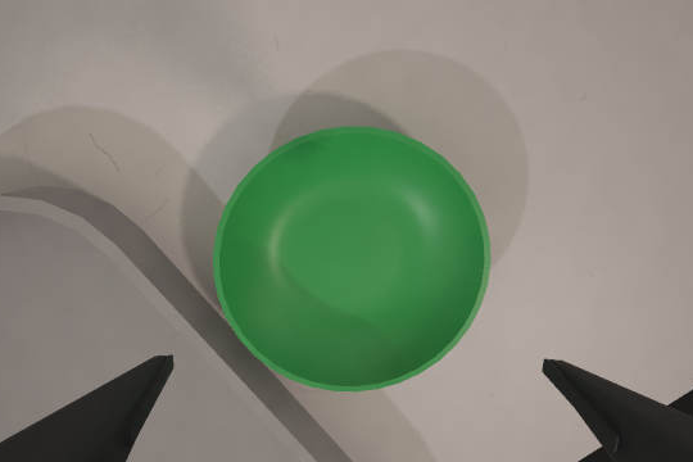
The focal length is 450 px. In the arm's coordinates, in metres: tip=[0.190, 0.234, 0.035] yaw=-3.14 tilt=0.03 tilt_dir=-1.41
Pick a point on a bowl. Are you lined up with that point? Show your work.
Bowl: at (352, 258)
Going straight down, the gripper lands at: (336, 254)
Error right in the picture ≈ 0.008 m
Error up in the picture ≈ -0.002 m
Picture right, in the arm's axes = (cos(yaw), sin(yaw)) = (cos(-3.14), sin(-3.14)) = (-1.000, -0.002)
Picture up, in the arm's axes = (-sin(yaw), cos(yaw)) = (0.002, -1.000)
Move = error right × picture right + error up × picture up = 0.008 × (-1.000, -0.002) + (-0.002) × (0.002, -1.000) = (-0.008, 0.002) m
New position = tip + move = (0.190, 0.234) + (-0.008, 0.002) = (0.182, 0.236) m
Distance to move = √((-0.008)² + 0.002²) = 0.008 m
Lined up (within 0.02 m)? 0.008 < 0.02, so yes
